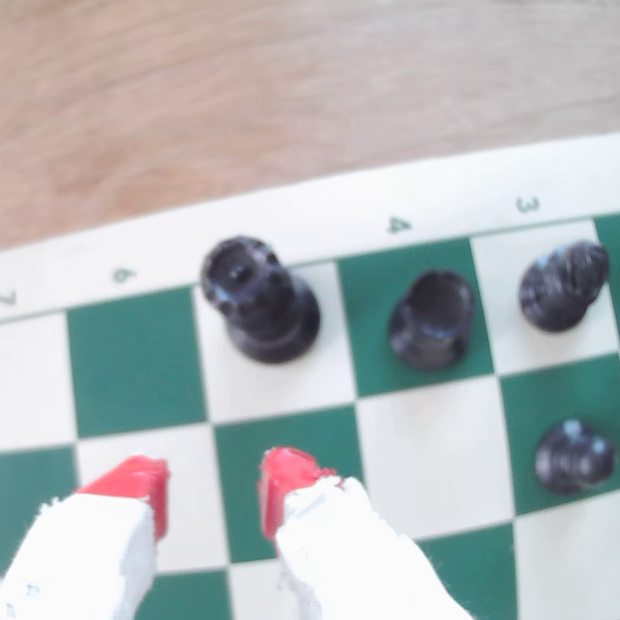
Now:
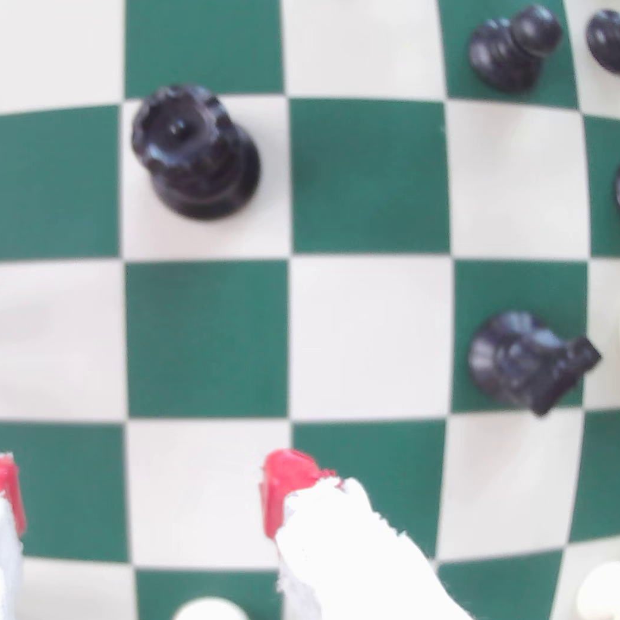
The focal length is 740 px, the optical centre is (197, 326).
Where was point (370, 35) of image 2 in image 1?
[449, 480]
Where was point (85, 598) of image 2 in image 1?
out of view
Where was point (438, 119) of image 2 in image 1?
[511, 544]
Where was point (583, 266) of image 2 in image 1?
out of view
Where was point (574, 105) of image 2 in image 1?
out of view
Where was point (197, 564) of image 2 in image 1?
out of view
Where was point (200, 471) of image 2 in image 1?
out of view
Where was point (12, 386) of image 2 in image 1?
out of view
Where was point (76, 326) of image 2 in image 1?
out of view
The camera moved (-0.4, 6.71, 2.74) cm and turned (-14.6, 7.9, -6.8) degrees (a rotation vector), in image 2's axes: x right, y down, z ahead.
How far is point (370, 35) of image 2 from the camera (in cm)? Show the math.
Same point in image 1: (449, 480)
Lens distortion: too large to triangulate
Depth ≈ 15.5 cm
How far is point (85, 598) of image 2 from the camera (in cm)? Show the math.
Same point in image 1: out of view, so can't triangulate
Depth ≈ 17.3 cm
